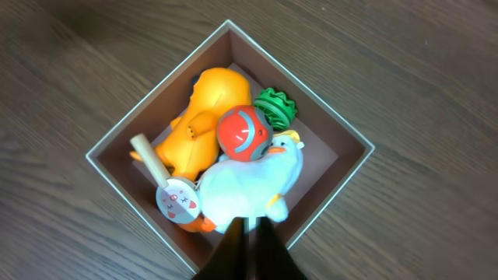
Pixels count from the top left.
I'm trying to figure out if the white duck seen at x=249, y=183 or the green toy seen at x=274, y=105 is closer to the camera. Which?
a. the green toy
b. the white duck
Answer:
b
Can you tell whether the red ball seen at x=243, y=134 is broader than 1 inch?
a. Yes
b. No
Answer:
a
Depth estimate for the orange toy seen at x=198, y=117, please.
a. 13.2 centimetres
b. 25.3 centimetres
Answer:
b
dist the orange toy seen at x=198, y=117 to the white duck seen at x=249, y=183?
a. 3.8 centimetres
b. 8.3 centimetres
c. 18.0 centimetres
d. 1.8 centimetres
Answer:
b
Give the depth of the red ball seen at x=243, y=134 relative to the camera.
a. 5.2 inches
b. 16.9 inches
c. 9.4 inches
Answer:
c
